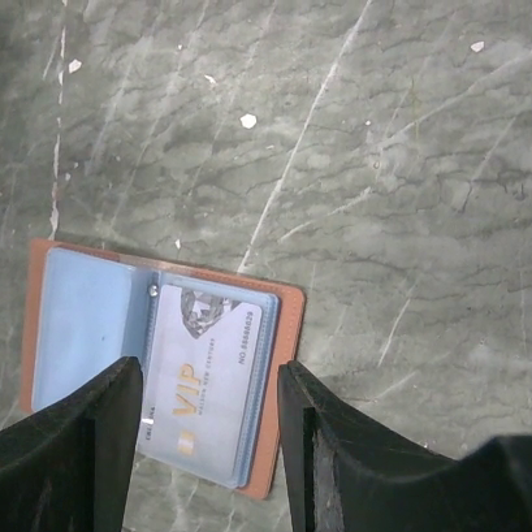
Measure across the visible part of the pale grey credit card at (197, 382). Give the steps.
Physical span: about 8.9 cm
Endpoints: (183, 469), (212, 294)
Apparent span = sqrt((212 - 183)^2 + (469 - 294)^2) = 177 px
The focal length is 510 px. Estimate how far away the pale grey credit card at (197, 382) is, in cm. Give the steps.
Depth = focal length * physical span / apparent span = 510 * 8.9 / 177 = 25.6 cm
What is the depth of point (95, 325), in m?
0.267
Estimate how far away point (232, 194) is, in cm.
24.5
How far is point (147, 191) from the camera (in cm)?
26.5
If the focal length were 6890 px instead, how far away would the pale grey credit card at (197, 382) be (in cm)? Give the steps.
Depth = focal length * physical span / apparent span = 6890 * 8.9 / 177 = 346.4 cm
